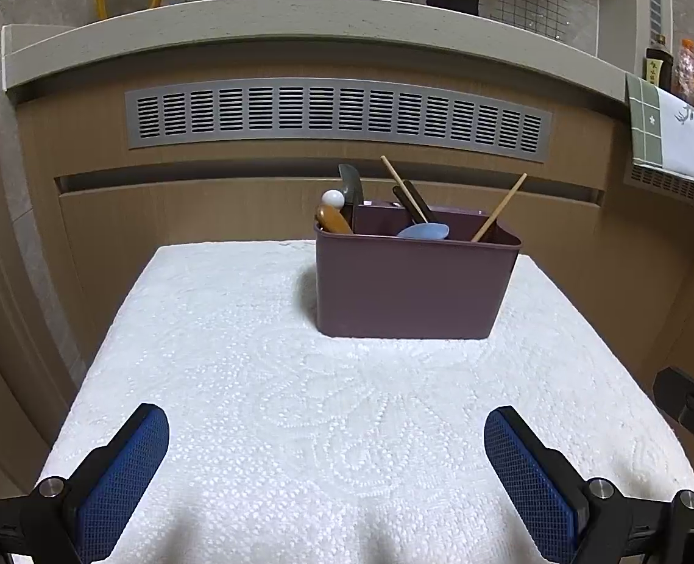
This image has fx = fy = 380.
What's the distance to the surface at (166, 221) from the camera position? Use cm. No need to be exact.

48 cm

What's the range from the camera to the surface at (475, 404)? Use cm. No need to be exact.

29 cm

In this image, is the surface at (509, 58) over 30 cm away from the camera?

yes

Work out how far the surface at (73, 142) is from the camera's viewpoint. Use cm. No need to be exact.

40 cm

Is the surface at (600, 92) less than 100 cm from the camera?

yes

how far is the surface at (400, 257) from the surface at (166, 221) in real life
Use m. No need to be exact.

0.35 m

